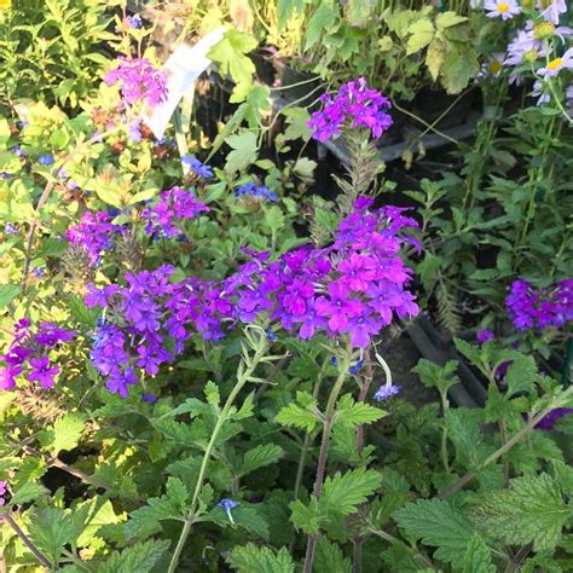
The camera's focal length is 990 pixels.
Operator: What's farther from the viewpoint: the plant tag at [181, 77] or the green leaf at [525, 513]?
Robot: The plant tag is further.
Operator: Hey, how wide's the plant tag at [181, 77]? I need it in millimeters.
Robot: It measures about 29 mm.
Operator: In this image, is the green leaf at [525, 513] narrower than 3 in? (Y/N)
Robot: Y
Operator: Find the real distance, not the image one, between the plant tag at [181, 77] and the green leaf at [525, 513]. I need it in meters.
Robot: About 0.468 m.
